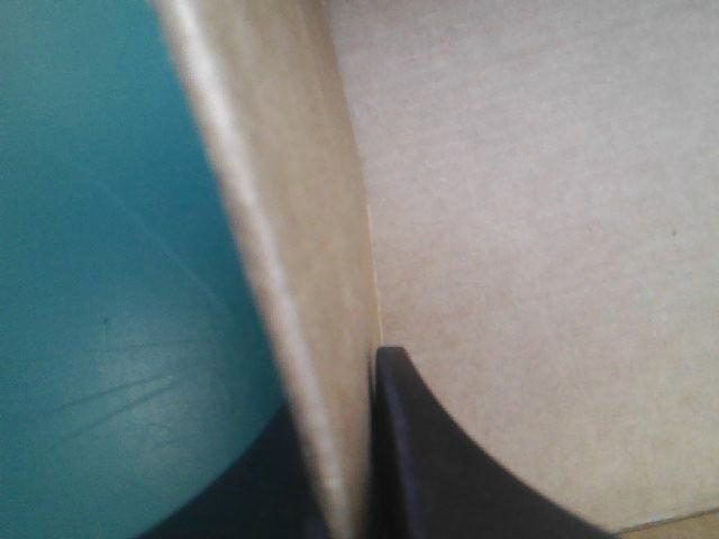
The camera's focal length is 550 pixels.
<question>How far into the scene is the point at (404, 108), counting from the camera in cm? Roughly is fine. Just the number.</question>
<answer>20</answer>
<question>how far the point at (255, 432) from the point at (126, 359)
Give it in cm. Roughly is fine. Just the number.</question>
<answer>5</answer>
<question>Has the point at (126, 359) got more than 46 cm of space between it and the camera? Reply YES or NO.</question>
<answer>NO.</answer>
<question>Find the distance between the point at (402, 36) and the camera. Give it in cm. Roughly is fine. Just the number.</question>
<answer>20</answer>
<question>What depth would a depth sensor at the camera report for the point at (255, 432) in cm? Roughly is fine. Just the number.</question>
<answer>20</answer>
<question>Depth of the point at (66, 444) from the viewer in cm? Roughly is fine. Just the number.</question>
<answer>21</answer>
<question>Camera distance of the point at (410, 37) in cm? Roughly is fine. Just the number.</question>
<answer>20</answer>
<question>Give an estimate of the distance between the point at (410, 37) and the point at (228, 371). Give it in cm. Roughly is fine. Just the number.</question>
<answer>14</answer>
